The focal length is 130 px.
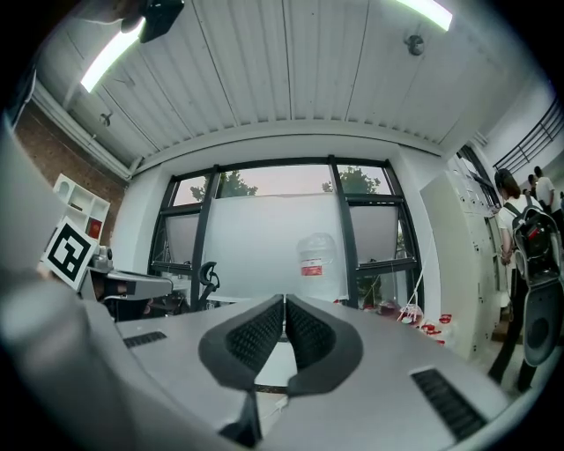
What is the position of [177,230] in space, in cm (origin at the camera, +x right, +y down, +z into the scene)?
(-154.6, 3.1, 162.1)

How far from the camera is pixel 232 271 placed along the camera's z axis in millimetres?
1366

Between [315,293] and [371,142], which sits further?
[371,142]

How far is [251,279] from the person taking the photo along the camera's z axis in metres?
1.328

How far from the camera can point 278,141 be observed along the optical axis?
150.7 centimetres

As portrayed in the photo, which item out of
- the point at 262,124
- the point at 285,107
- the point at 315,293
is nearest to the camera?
the point at 315,293

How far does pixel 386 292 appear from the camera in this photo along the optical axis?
137.0 centimetres

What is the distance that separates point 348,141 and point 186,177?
251.9cm

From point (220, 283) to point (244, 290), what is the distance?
29.4 cm

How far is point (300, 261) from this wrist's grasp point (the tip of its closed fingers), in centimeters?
77.1

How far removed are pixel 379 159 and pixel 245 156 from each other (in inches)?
77.50

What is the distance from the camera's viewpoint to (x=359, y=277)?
3.871 feet

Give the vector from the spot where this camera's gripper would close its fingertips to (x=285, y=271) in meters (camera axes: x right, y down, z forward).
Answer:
(0.012, 0.394, 1.218)

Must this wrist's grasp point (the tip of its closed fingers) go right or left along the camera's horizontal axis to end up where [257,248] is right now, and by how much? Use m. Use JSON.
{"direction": "left", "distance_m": 0.283}

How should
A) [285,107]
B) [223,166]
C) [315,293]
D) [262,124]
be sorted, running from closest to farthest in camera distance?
[315,293]
[285,107]
[262,124]
[223,166]

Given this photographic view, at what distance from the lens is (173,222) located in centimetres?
164.8

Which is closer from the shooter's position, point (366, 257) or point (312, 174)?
point (366, 257)

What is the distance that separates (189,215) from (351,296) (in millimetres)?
2217

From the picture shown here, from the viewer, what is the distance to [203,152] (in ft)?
5.143

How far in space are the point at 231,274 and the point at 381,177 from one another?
92.45 inches

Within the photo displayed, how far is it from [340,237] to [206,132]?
88.87 inches

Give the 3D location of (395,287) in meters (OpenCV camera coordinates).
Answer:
(1.435, 0.771, 1.345)

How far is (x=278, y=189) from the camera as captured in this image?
64.70 inches

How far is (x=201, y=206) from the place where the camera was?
61.37 inches

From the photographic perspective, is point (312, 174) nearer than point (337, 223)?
No

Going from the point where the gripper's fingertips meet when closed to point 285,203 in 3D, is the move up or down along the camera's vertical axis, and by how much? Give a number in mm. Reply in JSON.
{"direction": "up", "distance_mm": 349}

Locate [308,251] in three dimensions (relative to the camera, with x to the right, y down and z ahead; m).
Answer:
(0.148, 0.142, 0.795)
